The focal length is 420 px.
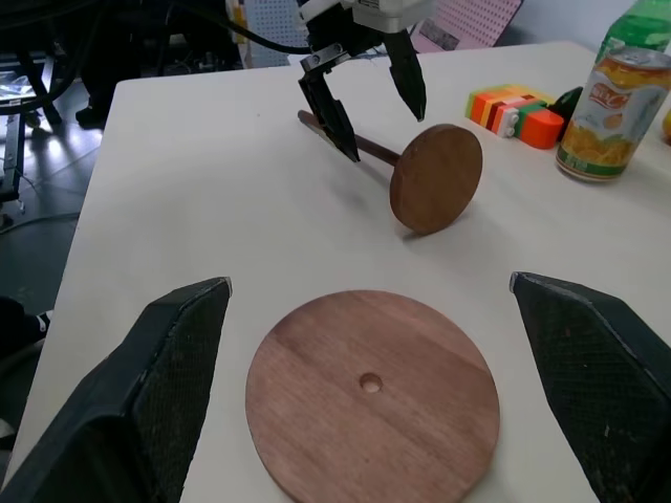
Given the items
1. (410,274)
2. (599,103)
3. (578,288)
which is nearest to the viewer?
(578,288)

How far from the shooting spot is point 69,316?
10.77 inches

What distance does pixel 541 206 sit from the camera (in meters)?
0.377

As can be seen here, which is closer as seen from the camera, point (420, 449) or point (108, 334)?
point (420, 449)

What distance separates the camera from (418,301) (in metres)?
0.285

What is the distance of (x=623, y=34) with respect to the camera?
0.329 meters

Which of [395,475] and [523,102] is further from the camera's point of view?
[523,102]

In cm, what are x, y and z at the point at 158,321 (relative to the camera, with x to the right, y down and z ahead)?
(-3.0, 1.2, 7.2)

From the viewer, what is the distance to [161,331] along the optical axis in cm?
6.9

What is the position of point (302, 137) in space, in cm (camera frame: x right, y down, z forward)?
(-3.2, -12.8, 46.3)

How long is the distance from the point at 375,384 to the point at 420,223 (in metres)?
0.148

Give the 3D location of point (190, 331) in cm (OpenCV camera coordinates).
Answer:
(-2.6, 1.5, 7.6)

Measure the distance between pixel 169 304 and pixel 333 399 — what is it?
16.2cm

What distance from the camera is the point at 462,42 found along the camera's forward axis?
104.3 cm

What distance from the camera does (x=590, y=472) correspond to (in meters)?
0.071

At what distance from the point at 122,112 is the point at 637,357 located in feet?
1.885

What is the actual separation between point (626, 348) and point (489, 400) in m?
0.173

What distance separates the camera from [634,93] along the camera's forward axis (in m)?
0.341

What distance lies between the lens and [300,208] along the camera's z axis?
1.199 feet

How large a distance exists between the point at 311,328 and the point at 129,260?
15.9 centimetres

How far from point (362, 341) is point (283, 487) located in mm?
91

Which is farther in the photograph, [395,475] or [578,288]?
[395,475]

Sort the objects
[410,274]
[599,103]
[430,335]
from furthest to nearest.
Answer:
1. [599,103]
2. [410,274]
3. [430,335]
